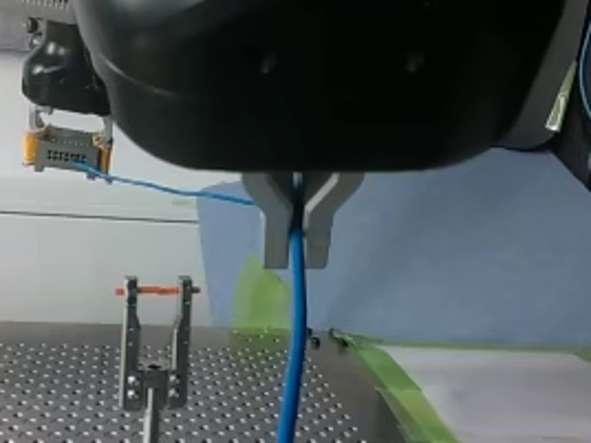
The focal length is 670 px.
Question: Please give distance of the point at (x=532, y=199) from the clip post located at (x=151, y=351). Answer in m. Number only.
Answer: 0.753

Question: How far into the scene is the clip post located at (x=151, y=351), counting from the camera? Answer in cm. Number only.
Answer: 64.7

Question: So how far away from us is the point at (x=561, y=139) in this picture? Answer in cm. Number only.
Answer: 124.6

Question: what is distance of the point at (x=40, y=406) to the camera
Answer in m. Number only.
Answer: 0.510

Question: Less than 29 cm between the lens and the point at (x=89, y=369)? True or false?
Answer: false

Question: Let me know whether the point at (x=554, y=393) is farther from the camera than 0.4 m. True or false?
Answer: true

